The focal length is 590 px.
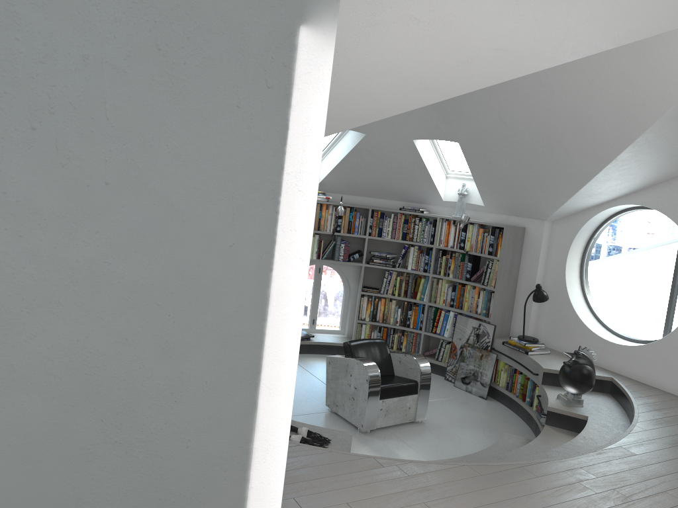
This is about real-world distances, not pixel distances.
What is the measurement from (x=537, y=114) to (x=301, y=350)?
4.33m

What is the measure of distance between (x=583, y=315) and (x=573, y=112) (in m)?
2.74

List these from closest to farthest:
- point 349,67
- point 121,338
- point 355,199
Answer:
point 121,338 < point 349,67 < point 355,199

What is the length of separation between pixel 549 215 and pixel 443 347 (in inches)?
84.9

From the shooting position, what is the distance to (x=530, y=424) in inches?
244

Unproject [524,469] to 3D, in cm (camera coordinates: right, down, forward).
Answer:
(115, 145, 365)

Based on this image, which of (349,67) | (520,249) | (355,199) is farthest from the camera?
(355,199)

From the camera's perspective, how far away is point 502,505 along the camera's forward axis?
3.18 m

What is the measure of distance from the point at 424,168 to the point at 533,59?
12.9 ft

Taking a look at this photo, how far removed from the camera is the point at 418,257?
7.80 metres

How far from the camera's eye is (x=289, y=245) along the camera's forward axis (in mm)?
2337

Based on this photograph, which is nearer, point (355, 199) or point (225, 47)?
point (225, 47)

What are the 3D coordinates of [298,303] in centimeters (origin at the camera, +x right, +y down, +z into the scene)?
(-17, 27, 239)

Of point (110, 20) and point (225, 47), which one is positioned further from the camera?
point (225, 47)

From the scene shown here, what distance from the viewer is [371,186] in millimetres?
7870

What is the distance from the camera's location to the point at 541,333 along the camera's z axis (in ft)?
23.0

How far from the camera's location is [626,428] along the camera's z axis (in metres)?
5.05

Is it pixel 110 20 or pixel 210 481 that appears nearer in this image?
pixel 110 20

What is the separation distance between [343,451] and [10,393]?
2.17 metres

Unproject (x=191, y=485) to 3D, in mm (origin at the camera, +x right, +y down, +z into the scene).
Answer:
(-572, 965, 2269)

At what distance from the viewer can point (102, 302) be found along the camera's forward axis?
2.01 m

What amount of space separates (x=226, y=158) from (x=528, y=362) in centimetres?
518

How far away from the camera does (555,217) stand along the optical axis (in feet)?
22.2
